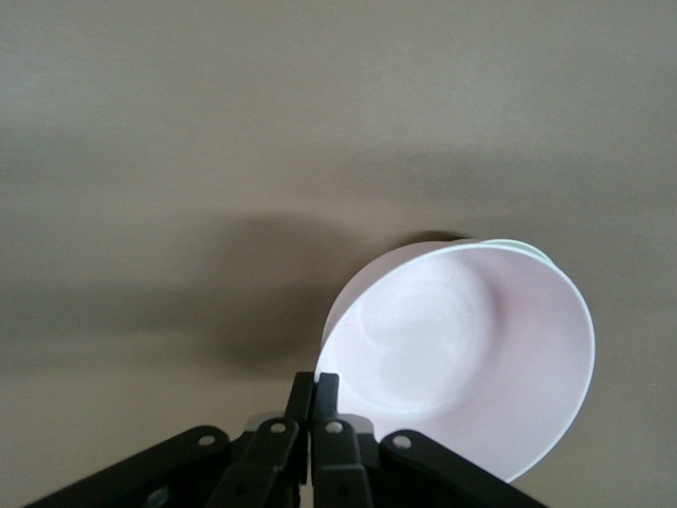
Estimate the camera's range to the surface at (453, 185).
27.0 cm.
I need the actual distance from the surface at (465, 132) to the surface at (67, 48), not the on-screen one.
I'd say 22.7 cm.
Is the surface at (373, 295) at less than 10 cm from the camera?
no
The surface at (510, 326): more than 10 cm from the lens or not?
yes
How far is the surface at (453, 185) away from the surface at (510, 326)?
I'd say 10.9 cm.
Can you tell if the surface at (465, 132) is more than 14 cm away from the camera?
yes
